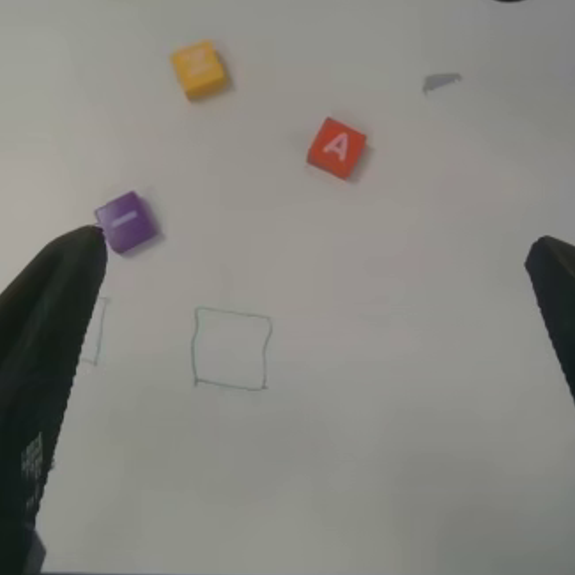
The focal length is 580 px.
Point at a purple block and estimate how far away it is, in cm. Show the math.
Location: (124, 214)
Edge pixels: (115, 201), (137, 245)
Size in the image = √((137 - 115)² + (245 - 201)²) = 49 px
Physical size ≈ 3.2 cm
Distance = focal length × physical size / size in the image = 580 × 3.2 / 49 = 37.9 cm
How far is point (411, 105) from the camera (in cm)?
39.9
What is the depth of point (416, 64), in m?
0.404
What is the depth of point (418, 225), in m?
0.386
